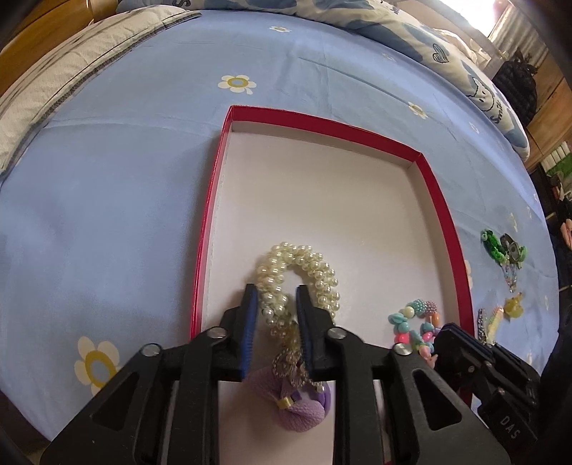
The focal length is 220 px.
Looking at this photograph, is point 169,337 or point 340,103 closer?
point 169,337

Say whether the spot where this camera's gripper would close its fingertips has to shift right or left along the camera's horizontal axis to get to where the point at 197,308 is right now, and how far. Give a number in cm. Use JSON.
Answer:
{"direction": "left", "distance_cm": 3.9}

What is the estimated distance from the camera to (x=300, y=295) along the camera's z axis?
107 millimetres

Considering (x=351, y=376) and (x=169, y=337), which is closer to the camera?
(x=351, y=376)

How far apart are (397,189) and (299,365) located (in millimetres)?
185

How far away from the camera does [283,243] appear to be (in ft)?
0.466

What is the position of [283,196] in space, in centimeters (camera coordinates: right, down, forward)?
(0.6, -2.9, 16.4)

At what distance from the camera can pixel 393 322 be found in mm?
138

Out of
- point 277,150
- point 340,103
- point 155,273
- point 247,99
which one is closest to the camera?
point 155,273

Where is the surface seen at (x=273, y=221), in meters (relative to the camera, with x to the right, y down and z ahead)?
(-0.002, -0.010, 0.153)

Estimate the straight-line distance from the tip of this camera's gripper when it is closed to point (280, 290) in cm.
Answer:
0.9

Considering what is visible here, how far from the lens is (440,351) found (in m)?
0.115

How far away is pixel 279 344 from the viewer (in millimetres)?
118

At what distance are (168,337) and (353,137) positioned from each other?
22.7cm

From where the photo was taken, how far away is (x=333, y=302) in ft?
0.423

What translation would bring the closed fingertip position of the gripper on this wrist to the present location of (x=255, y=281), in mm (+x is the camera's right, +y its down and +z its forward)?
(-12, -7, 3)

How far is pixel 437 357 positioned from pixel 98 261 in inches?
10.04

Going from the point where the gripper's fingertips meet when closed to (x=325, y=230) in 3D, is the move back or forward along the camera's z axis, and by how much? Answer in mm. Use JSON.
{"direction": "forward", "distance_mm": 28}

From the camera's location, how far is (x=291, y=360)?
4.16 inches

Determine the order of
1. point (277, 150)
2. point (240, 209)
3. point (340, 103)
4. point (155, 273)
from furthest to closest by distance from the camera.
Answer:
point (340, 103) → point (277, 150) → point (240, 209) → point (155, 273)

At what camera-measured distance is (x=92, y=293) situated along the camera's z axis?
0.343 ft

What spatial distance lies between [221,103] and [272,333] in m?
0.217

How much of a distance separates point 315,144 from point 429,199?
134 mm

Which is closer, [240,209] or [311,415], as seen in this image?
[311,415]

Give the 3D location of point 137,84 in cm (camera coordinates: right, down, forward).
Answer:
(-18.1, -19.7, 19.5)

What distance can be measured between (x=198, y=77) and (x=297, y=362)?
1.017 feet

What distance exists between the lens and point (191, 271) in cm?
12.8
